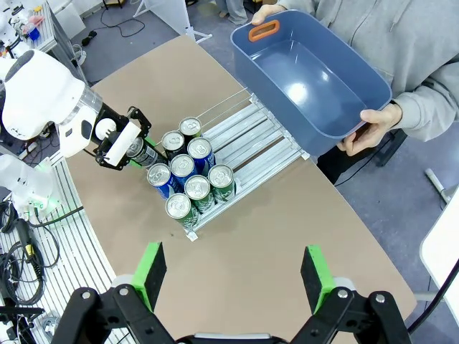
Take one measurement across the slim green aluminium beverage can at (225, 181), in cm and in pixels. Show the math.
True size ≈ 4.6 cm
Endpoints: (212, 186), (234, 178)
Apparent size = √((234 - 212)² + (186 - 178)²) = 23 px
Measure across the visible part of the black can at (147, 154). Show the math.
True size ≈ 4.9 cm
Endpoints: (141, 165), (153, 146)
Apparent size = √((153 - 141)² + (165 - 146)²) = 22 px
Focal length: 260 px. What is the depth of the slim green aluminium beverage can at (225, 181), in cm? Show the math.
Depth = focal length × true size / apparent size = 260 × 4.6 / 23 = 52.0 cm
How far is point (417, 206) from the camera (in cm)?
148.1
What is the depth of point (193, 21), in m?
2.126
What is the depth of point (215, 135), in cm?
70.3
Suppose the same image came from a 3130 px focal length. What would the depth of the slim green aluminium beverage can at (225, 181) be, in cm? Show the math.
Depth = focal length × true size / apparent size = 3130 × 4.6 / 23 = 626.0 cm
